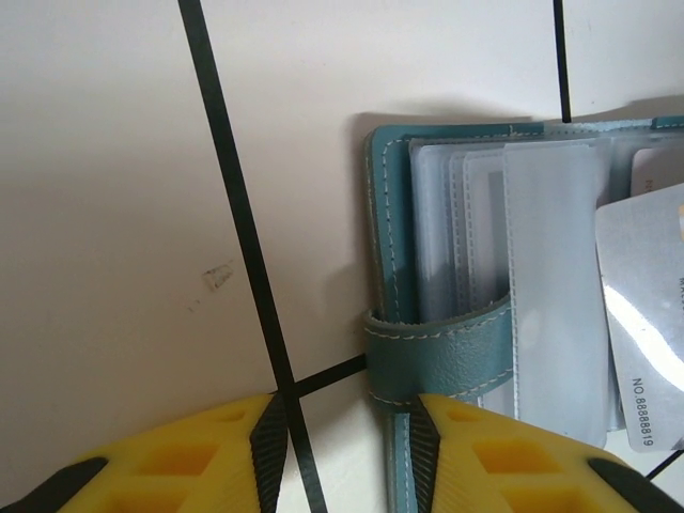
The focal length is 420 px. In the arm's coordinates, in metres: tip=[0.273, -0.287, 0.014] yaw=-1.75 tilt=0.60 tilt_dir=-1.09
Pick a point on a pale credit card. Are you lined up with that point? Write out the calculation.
Pale credit card: pixel (639, 230)
Where the gripper would land if lowered straight down: (333, 401)
Offset right in the image ≈ 0.081 m
Offset up in the image ≈ 0.039 m
Image right, in the arm's axes = (cos(yaw), sin(yaw)) = (cos(-1.75), sin(-1.75)) = (-0.178, -0.984)
Image up, in the arm's axes = (-sin(yaw), cos(yaw)) = (0.984, -0.178)
Move = offset right × image right + offset up × image up = 0.081 × (-0.178, -0.984) + 0.039 × (0.984, -0.178) = (0.024, -0.087) m
Target = tip + move = (0.273, -0.287) + (0.024, -0.087) = (0.297, -0.374) m
Distance to move = √(0.024² + (-0.087)²) = 0.090 m
Lined up (within 0.02 m)? 0.090 ≥ 0.02, so no
